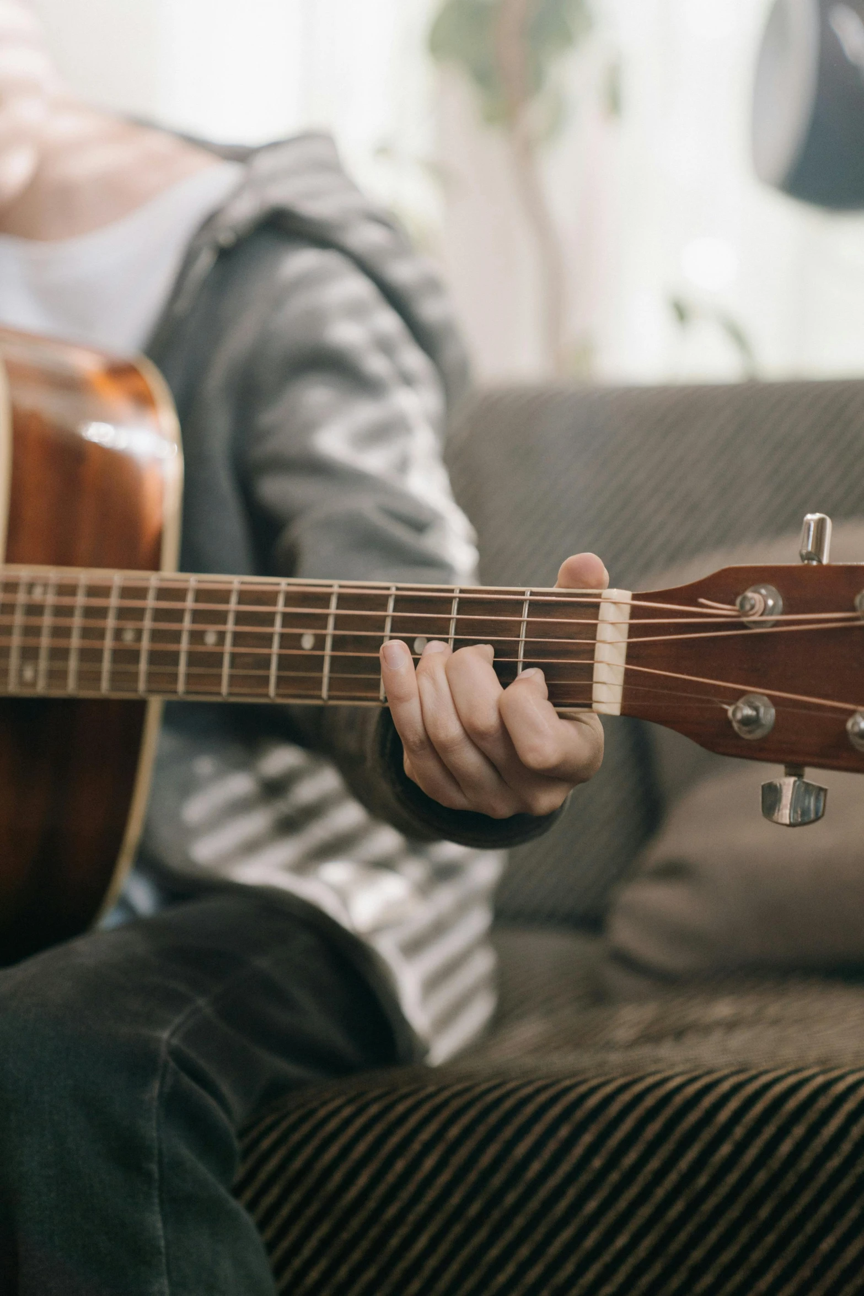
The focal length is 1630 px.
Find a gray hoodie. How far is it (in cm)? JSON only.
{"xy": [325, 498], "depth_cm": 77.5}
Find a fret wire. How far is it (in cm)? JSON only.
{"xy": [186, 636], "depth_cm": 68.0}
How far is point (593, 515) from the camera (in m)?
0.976
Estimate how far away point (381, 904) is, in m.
0.775
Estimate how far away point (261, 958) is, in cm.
71.8
